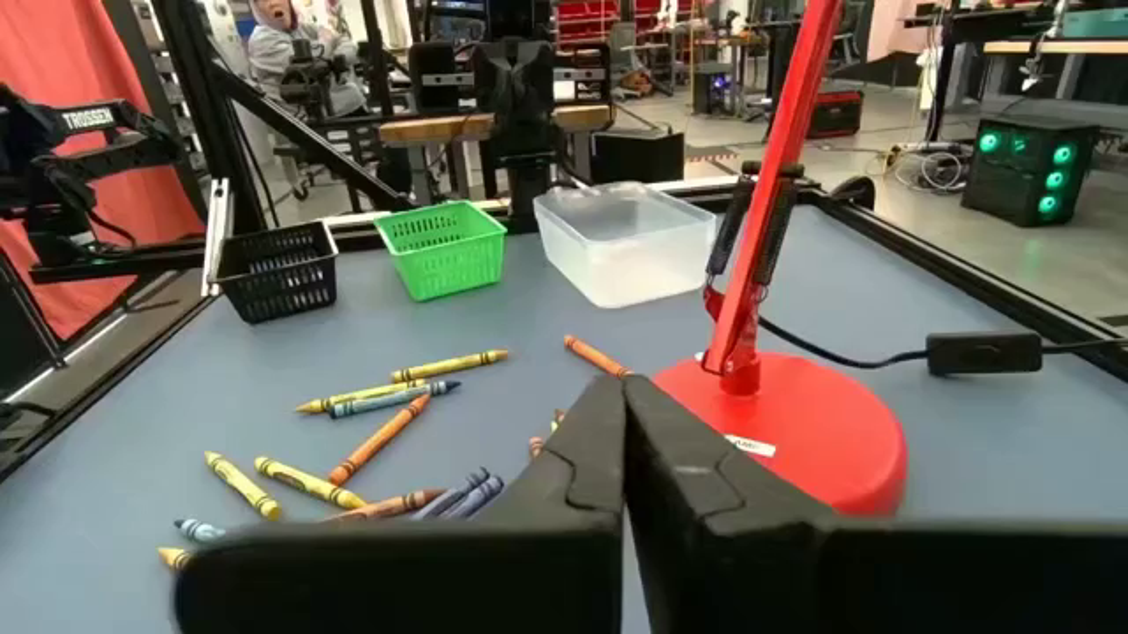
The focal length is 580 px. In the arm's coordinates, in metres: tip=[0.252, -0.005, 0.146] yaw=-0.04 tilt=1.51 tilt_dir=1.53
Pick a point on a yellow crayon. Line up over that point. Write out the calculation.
Yellow crayon: at (224, 469)
Going straight down, the gripper lands: below the image
Error right in the image ≈ -0.216 m
Error up in the image ≈ 0.173 m
Image right, in the arm's axes = (cos(yaw), sin(yaw)) = (cos(-0.04), sin(-0.04)) = (0.999, -0.040)
Image up, in the arm's axes = (-sin(yaw), cos(yaw)) = (0.040, 0.999)
Move = error right × image right + error up × image up = -0.216 × (0.999, -0.040) + 0.173 × (0.040, 0.999) = (-0.209, 0.181) m
New position = tip + move = (0.252, -0.005) + (-0.209, 0.181) = (0.043, 0.176) m
Length of the move = √((-0.209)² + 0.181²) = 0.276 m
Already lined up (within 0.02 m)? 0.276 ≥ 0.02, so no
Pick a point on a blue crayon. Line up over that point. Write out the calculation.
Blue crayon: at (436, 388)
Going straight down, the gripper lands: below the image
Error right in the image ≈ -0.108 m
Error up in the image ≈ 0.252 m
Image right, in the arm's axes = (cos(yaw), sin(yaw)) = (cos(-0.04), sin(-0.04)) = (0.999, -0.040)
Image up, in the arm's axes = (-sin(yaw), cos(yaw)) = (0.040, 0.999)
Move = error right × image right + error up × image up = -0.108 × (0.999, -0.040) + 0.252 × (0.040, 0.999) = (-0.098, 0.256) m
New position = tip + move = (0.252, -0.005) + (-0.098, 0.256) = (0.154, 0.251) m
Length of the move = √((-0.098)² + 0.256²) = 0.274 m
Already lined up (within 0.02 m)? 0.274 ≥ 0.02, so no
